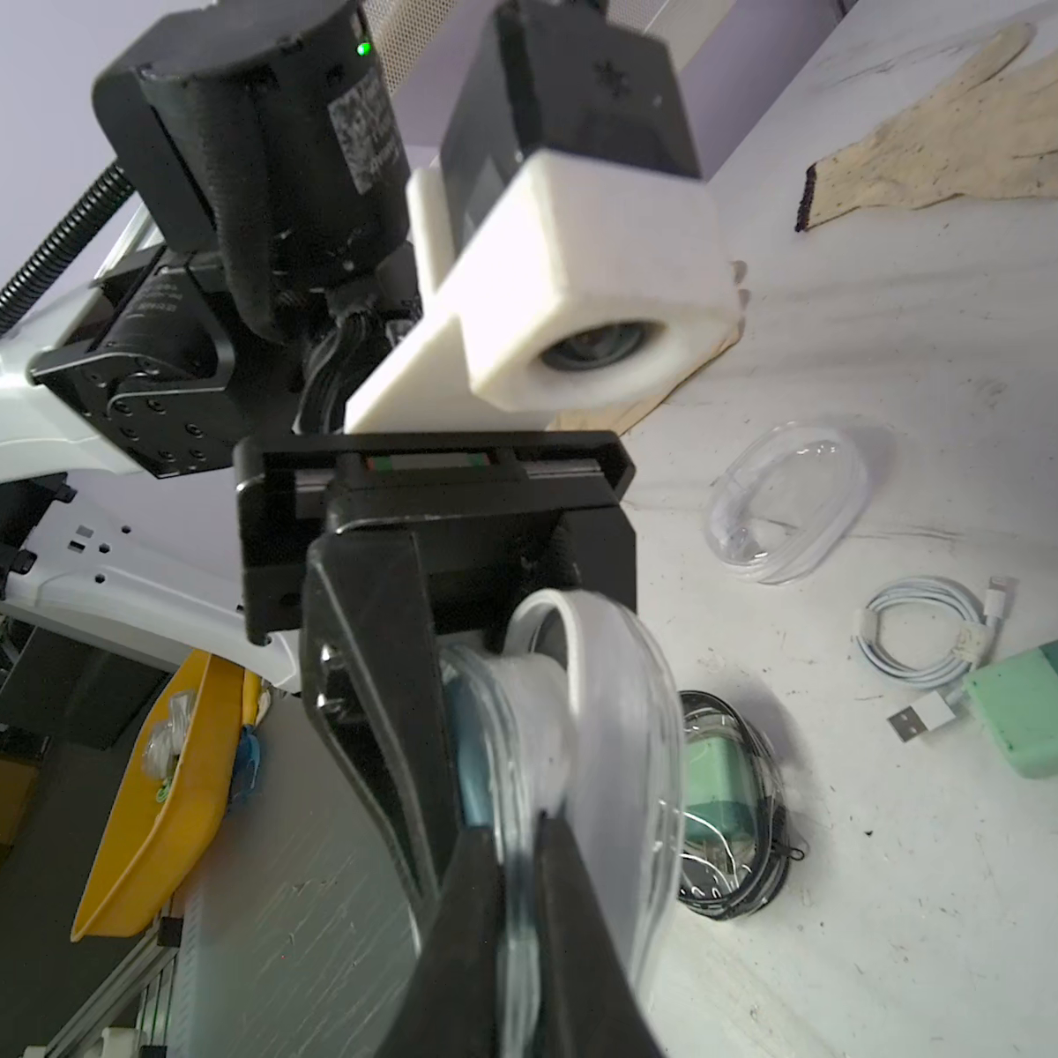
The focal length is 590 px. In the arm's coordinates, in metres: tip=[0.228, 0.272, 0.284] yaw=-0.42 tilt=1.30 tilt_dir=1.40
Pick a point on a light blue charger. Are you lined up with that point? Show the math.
Light blue charger: at (478, 765)
Spot straight below the gripper: (953, 1012)
Gap right in the image ≈ -0.007 m
Gap up in the image ≈ 0.015 m
Image right, in the arm's axes = (cos(yaw), sin(yaw)) = (cos(-0.42), sin(-0.42)) = (0.913, -0.408)
Image up, in the arm's axes = (-sin(yaw), cos(yaw)) = (0.408, 0.913)
Move = gap right × image right + gap up × image up = -0.007 × (0.913, -0.408) + 0.015 × (0.408, 0.913) = (0.000, 0.017) m
New position = tip + move = (0.228, 0.272) + (0.000, 0.017) = (0.228, 0.289) m
Length of the move = √(0.000² + 0.017²) = 0.017 m
Lined up (within 0.02 m)? 0.017 < 0.02, so yes
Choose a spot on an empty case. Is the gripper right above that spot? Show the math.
Empty case: at (788, 507)
Spot straight below the gripper: (953, 1012)
Gap right in the image ≈ 0.015 m, ignoring height (the point only appears left of the landing spot because of the viewpoint)
Gap up in the image ≈ 0.244 m
Image right, in the arm's axes = (cos(yaw), sin(yaw)) = (cos(-0.42), sin(-0.42)) = (0.913, -0.408)
Image up, in the arm's axes = (-sin(yaw), cos(yaw)) = (0.408, 0.913)
Move = gap right × image right + gap up × image up = 0.015 × (0.913, -0.408) + 0.244 × (0.408, 0.913) = (0.113, 0.217) m
New position = tip + move = (0.228, 0.272) + (0.113, 0.217) = (0.341, 0.489) m
Length of the move = √(0.113² + 0.217²) = 0.245 m
Lined up (within 0.02 m)? 0.245 ≥ 0.02, so no
